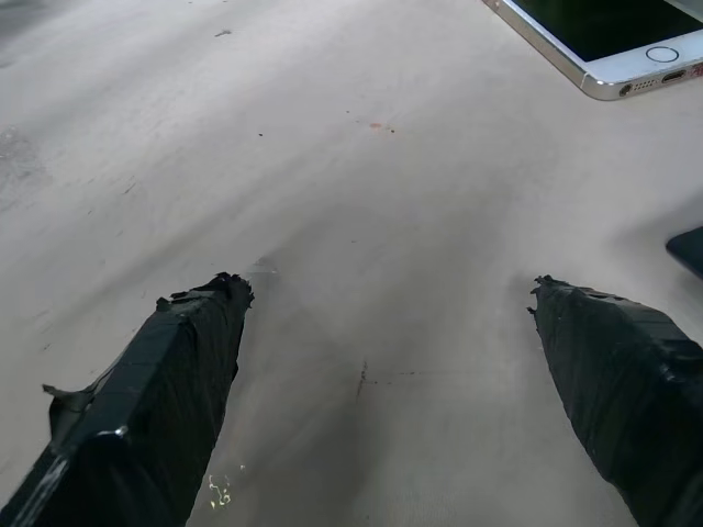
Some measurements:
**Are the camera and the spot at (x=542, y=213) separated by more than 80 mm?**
Yes.

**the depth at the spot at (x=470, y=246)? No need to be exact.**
119 mm.

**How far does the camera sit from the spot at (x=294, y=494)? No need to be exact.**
87 mm.

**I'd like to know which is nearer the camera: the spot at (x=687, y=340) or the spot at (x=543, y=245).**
The spot at (x=687, y=340).

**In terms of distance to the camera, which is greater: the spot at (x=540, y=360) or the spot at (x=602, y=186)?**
The spot at (x=602, y=186).

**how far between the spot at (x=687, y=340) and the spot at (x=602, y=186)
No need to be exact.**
74 mm.

